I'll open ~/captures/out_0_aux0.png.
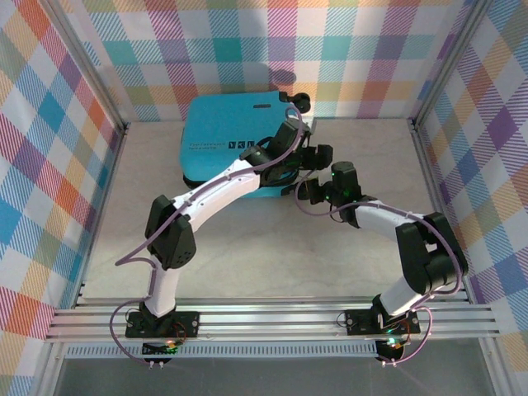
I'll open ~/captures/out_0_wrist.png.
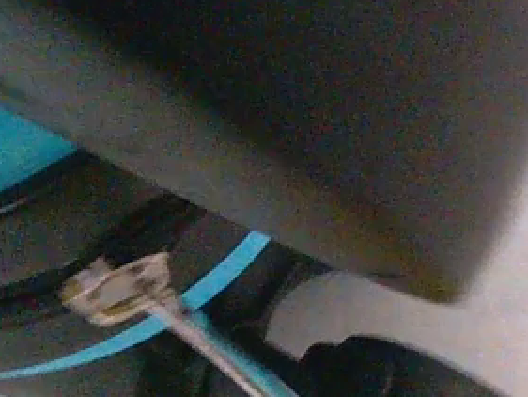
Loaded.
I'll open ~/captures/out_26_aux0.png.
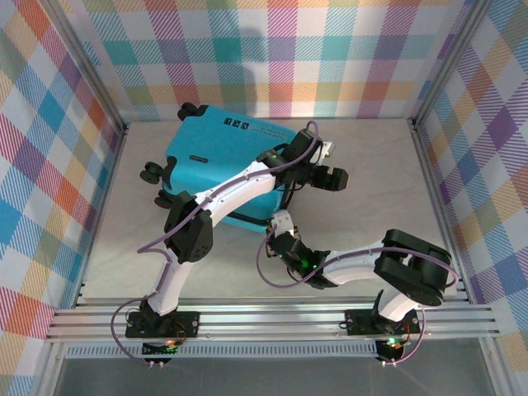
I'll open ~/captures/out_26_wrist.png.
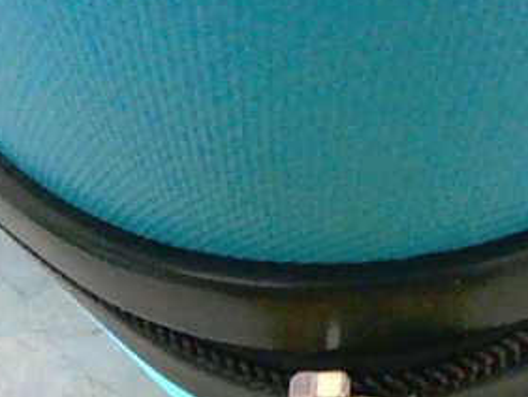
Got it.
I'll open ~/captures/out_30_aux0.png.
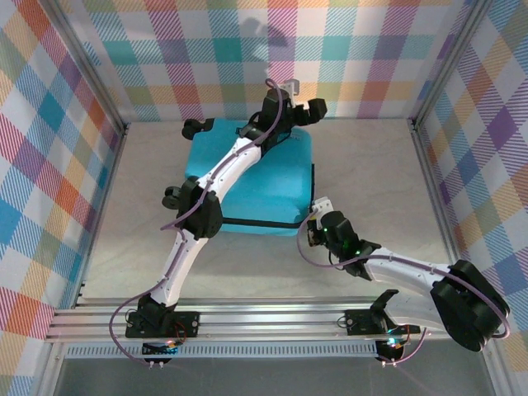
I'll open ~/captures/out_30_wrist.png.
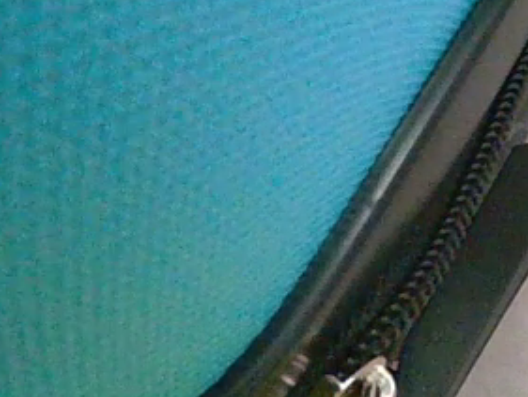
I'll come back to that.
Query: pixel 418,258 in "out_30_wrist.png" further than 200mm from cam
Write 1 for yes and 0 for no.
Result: 0
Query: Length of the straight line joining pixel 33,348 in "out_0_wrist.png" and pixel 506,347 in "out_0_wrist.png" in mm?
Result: 133
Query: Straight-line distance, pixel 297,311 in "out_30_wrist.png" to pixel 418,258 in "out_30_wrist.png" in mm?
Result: 18
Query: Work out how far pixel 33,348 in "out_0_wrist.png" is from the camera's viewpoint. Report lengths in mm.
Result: 117
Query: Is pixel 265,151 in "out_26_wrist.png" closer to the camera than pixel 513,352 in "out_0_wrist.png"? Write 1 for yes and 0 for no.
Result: 1
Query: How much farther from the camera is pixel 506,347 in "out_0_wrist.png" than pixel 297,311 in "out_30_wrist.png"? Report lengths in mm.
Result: 126
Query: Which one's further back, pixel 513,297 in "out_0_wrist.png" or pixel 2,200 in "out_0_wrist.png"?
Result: pixel 513,297 in "out_0_wrist.png"
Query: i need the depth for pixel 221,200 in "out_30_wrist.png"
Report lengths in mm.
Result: 63
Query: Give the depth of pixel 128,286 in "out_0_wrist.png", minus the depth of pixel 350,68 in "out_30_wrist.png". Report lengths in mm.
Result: 45
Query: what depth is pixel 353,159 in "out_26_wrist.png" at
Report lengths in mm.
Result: 64
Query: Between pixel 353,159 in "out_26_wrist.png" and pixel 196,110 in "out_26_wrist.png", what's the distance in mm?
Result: 14
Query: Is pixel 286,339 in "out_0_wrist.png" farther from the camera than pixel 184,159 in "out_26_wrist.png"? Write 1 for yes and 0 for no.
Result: 1
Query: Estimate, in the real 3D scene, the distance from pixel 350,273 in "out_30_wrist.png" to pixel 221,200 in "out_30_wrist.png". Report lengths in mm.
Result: 18
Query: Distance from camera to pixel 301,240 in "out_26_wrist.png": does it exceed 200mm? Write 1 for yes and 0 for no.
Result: 0
